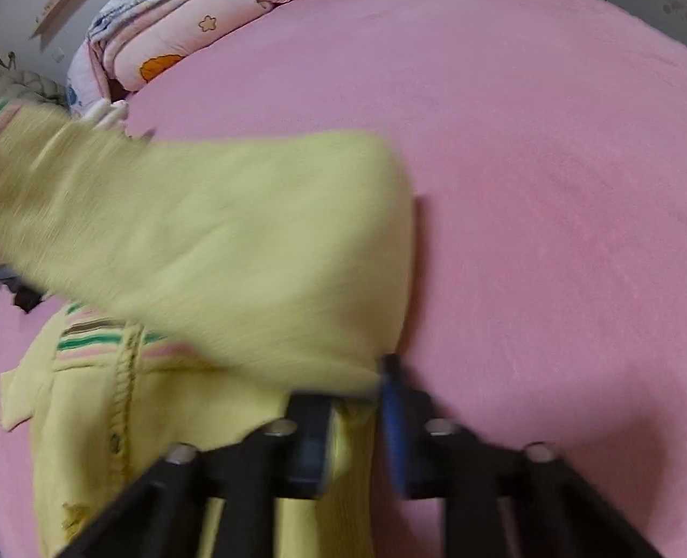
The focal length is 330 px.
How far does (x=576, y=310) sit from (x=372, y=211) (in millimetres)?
94

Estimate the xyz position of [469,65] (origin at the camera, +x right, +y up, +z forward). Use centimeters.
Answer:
(10.9, 18.9, 23.2)

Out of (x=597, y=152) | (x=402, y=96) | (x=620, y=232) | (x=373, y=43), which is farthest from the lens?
(x=373, y=43)

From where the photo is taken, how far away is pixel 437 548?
84 millimetres

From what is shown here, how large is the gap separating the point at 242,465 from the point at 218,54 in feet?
3.008

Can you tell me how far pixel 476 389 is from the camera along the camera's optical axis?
0.110 meters

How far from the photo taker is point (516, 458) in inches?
2.53

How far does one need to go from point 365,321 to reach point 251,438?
0.197 ft

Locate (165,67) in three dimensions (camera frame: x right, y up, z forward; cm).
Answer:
(-65.5, 76.2, 88.8)

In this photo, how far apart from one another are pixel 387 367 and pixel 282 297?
0.140 ft

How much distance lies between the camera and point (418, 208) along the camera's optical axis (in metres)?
0.166

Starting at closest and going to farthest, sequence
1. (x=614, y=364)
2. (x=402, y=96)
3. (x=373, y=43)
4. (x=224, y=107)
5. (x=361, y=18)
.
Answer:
(x=614, y=364) < (x=402, y=96) < (x=373, y=43) < (x=224, y=107) < (x=361, y=18)

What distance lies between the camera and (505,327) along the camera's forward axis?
0.118 metres

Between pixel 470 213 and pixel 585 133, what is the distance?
0.105 m

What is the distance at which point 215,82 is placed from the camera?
1.595 ft

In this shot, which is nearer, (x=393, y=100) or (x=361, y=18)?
(x=393, y=100)

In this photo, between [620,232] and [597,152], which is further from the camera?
[597,152]

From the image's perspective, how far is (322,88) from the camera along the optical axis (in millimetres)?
294

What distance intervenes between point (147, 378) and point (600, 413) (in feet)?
0.753

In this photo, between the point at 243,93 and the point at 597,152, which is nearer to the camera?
the point at 597,152

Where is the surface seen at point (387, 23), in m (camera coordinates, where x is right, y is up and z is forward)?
(0.058, 0.363, 0.363)

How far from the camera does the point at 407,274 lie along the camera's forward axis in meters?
0.138

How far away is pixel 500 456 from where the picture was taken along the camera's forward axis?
65mm
